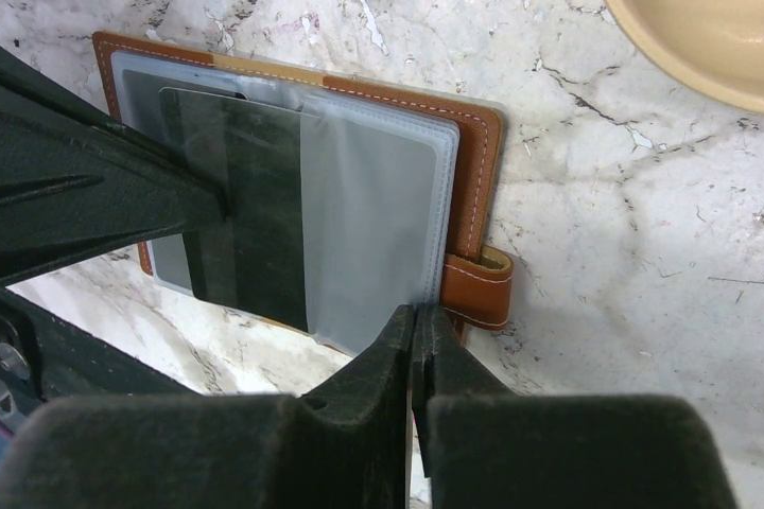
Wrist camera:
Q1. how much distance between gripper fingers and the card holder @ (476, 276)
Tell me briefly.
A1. The card holder @ (476, 276) lies roughly 25 millimetres from the fingertips.

